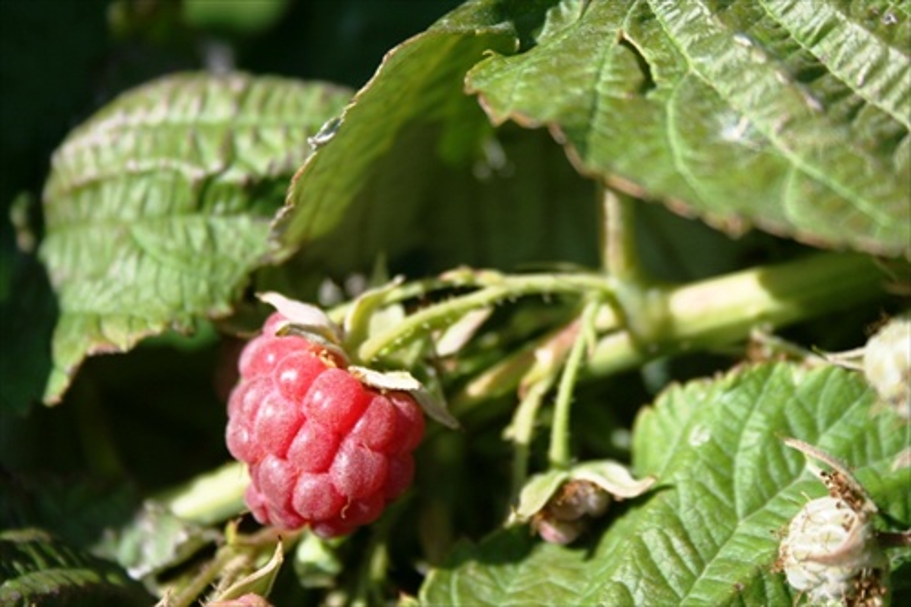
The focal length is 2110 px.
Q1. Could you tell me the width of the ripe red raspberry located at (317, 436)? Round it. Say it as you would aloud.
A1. two centimetres

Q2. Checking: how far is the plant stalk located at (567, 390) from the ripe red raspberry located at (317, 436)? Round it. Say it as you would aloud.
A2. three centimetres

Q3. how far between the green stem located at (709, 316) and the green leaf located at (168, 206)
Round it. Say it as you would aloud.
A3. six centimetres

